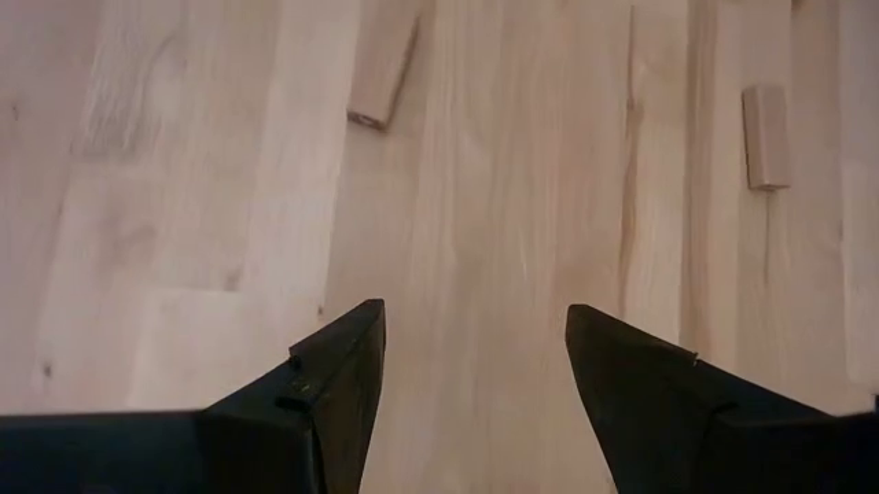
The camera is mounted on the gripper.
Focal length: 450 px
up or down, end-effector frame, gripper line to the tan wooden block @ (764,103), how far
up 0.047 m

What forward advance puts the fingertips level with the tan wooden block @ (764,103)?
0.262 m

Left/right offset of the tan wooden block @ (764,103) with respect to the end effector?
right 0.236 m

